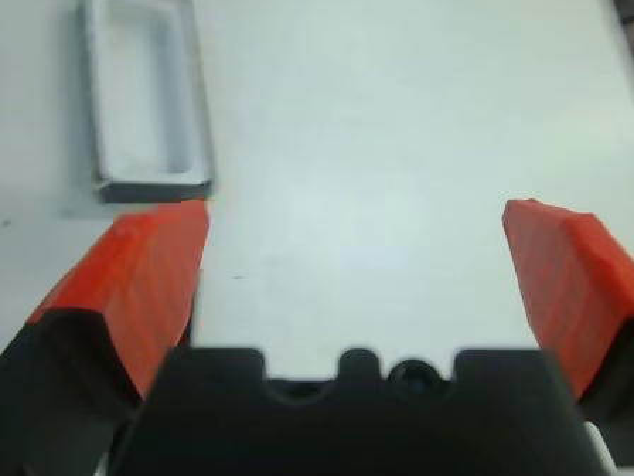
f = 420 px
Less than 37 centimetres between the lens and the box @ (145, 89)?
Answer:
yes
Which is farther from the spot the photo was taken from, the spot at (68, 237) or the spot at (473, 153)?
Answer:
the spot at (473, 153)
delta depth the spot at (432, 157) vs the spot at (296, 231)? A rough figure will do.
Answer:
around 7 centimetres
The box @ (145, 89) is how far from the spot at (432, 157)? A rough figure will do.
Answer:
around 20 centimetres
